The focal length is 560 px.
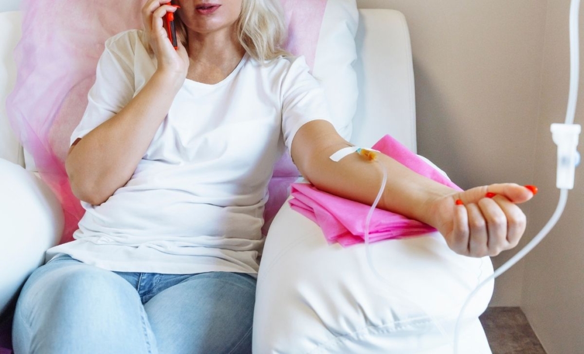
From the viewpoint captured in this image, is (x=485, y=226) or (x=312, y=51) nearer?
(x=485, y=226)

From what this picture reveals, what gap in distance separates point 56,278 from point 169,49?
19.8 inches

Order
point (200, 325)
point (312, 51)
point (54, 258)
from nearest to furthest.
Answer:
point (200, 325), point (54, 258), point (312, 51)

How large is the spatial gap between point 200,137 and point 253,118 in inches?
4.6

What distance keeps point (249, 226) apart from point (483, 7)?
86cm

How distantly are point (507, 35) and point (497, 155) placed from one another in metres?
0.32

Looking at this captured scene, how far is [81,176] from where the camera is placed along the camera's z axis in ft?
3.63

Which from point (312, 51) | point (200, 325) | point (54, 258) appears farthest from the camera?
point (312, 51)

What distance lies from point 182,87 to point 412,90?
0.58 metres

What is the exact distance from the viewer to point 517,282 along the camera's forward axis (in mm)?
1625

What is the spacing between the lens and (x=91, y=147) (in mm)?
1099

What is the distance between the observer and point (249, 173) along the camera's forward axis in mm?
1157

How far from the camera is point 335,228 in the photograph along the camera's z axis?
81 cm

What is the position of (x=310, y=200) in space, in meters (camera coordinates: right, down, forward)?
(0.03, 0.04, 0.96)

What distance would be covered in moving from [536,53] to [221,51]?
2.72 feet

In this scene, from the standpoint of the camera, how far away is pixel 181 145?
1.14 m

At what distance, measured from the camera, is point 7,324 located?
1.04m

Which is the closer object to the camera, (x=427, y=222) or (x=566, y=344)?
(x=427, y=222)

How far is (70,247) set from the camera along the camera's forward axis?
3.59ft

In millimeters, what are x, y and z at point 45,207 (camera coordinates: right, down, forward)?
(-514, 64, 1162)

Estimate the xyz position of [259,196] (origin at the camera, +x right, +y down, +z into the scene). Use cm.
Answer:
(-7, 4, 120)

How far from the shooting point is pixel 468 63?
1.49m

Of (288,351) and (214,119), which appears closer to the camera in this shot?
(288,351)
